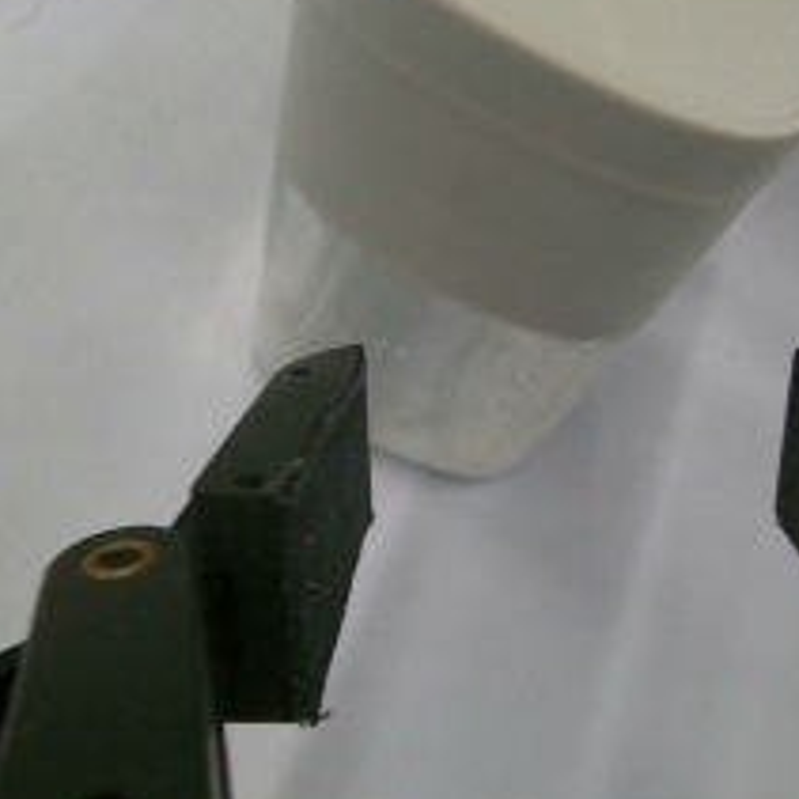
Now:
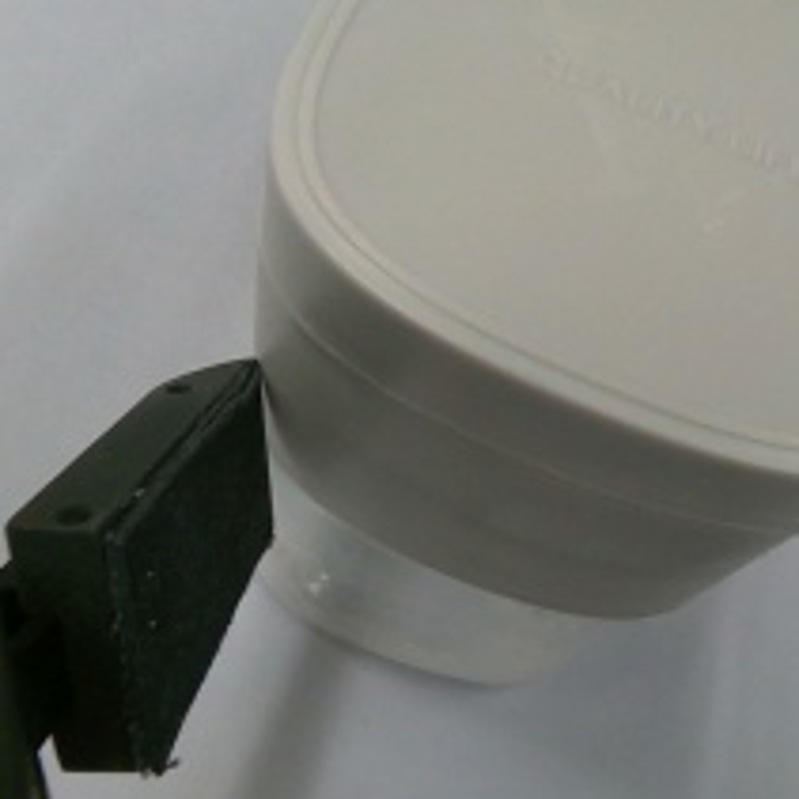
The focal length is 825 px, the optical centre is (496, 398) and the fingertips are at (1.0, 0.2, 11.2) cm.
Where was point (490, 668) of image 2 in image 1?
[477, 451]
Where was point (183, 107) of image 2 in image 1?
out of view
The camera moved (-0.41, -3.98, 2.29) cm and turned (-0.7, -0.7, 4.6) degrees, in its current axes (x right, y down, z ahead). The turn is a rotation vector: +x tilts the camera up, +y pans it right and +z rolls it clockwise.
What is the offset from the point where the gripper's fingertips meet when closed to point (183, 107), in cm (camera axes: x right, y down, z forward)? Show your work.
Same point in image 1: out of view, so can't triangulate
Depth ≈ 21.3 cm
Right of the camera = (x - centre x) * depth / focal length = (183 - 496) * 21.3 / 825 = -8.1 cm
Down from the camera = (y - centre y) * depth / focal length = (107 - 398) * 21.3 / 825 = -7.5 cm
Offset = (right, down, depth) - fingertips = (-8.1, -7.5, 21.3) - (1.0, 0.2, 11.2) = (-9.1, -7.7, 10.1) cm
Between the fingers? no
